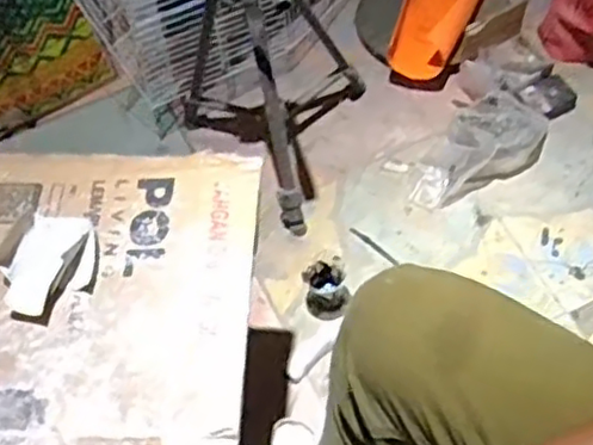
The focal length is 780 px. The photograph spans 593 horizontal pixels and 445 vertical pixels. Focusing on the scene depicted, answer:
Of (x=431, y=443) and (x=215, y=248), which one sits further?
(x=215, y=248)

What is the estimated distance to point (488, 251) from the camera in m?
1.223

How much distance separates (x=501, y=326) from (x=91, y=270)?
44.1 centimetres

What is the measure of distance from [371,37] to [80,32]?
53.1 cm

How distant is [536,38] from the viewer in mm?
1367

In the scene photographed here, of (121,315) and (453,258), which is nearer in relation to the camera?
(121,315)

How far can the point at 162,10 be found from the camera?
124.3 centimetres

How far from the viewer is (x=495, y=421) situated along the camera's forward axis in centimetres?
48.7

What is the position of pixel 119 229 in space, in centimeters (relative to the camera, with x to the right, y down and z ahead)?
(-18.1, 0.8, 81.0)

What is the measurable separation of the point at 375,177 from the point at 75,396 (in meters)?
0.719

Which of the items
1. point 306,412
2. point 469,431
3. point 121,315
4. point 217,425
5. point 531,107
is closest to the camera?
point 469,431

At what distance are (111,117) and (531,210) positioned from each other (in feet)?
2.579

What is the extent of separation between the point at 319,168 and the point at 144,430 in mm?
695

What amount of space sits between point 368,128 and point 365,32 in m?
0.248

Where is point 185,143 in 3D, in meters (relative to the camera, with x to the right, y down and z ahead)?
(-0.199, -0.140, 1.431)

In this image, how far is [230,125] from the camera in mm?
1390

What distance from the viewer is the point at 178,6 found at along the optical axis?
123.9 cm

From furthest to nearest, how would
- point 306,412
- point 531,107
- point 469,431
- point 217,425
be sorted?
point 531,107, point 306,412, point 217,425, point 469,431

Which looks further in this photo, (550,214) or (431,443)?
(550,214)

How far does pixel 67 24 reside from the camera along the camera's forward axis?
4.400 feet

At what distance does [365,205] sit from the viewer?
1.282m

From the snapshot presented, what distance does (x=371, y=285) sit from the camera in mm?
549

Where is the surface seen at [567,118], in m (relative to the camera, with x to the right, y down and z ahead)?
(0.460, -0.175, 1.320)
